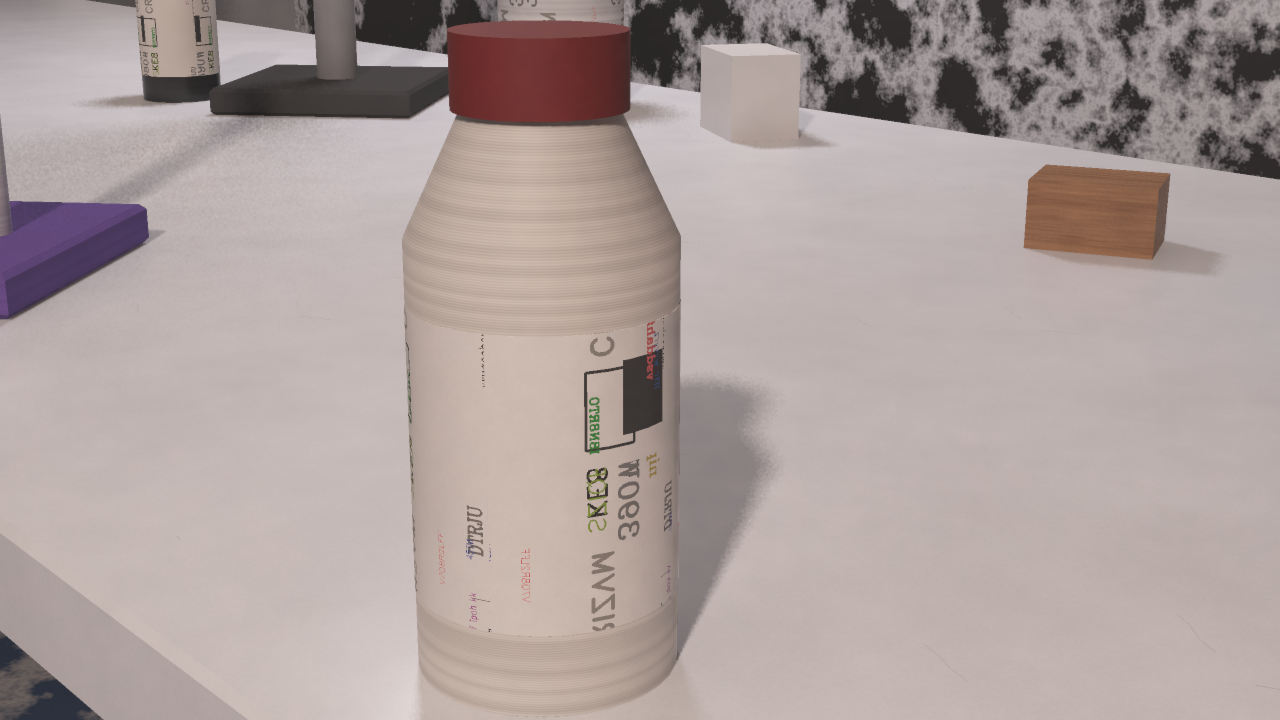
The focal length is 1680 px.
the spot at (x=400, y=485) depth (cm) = 38.9
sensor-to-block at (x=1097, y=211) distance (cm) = 61.1
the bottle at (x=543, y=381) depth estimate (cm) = 26.7
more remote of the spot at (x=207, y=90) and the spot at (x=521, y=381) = spot at (x=207, y=90)
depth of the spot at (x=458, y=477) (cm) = 27.6
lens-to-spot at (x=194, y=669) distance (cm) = 30.3
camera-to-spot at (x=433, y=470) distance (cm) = 28.0
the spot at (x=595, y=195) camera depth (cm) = 26.6
